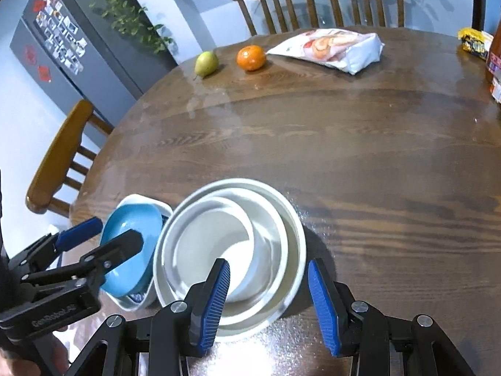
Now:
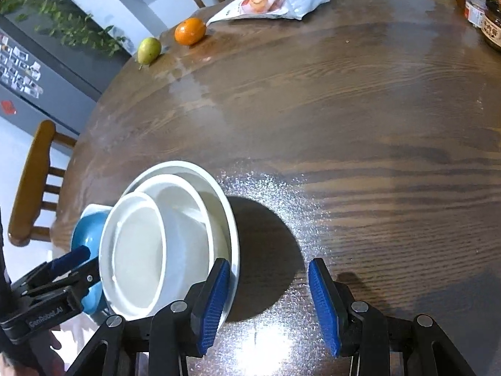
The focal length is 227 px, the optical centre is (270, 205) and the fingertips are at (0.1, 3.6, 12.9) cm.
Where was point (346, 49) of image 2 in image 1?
[388, 112]
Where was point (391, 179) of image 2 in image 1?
[406, 225]
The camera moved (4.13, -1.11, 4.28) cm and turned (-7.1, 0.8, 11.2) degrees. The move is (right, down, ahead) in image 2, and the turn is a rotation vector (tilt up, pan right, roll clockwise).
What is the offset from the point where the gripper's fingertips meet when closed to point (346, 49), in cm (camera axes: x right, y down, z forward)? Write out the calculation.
In image 1: (388, 112)
Lens distortion: too large to triangulate
Estimated depth ~ 20.2 cm
Right of the camera ~ 8.6 cm
Down from the camera ~ -17.7 cm
Offset = (right, down, depth) - fingertips = (8.6, -17.7, 20.2) - (0.1, 3.6, 12.9) = (8.5, -21.3, 7.3) cm
Would the fingertips close on that exact spot? no
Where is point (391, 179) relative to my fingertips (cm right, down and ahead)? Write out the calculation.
In image 1: (406, 225)
Lens distortion: too large to triangulate
Estimated depth ~ 15.0 cm
Right of the camera ~ 9.0 cm
Down from the camera ~ -2.0 cm
Offset = (right, down, depth) - fingertips = (9.0, -2.0, 15.0) - (0.1, 3.6, 12.9) = (8.9, -5.6, 2.1) cm
Would the fingertips close on that exact spot? no
